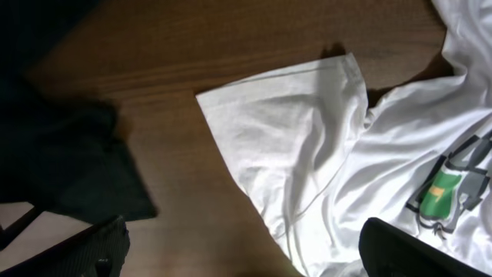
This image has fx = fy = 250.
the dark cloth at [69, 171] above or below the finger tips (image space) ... above
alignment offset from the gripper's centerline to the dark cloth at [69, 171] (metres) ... left 0.235 and down 0.109
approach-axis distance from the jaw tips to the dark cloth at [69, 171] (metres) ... 0.209
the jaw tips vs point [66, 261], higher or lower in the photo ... higher
